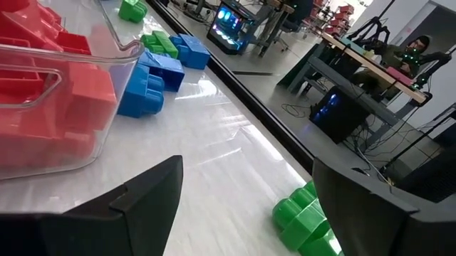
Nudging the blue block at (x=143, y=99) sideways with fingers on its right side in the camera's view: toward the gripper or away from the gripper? away from the gripper
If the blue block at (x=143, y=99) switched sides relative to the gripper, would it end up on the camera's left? no
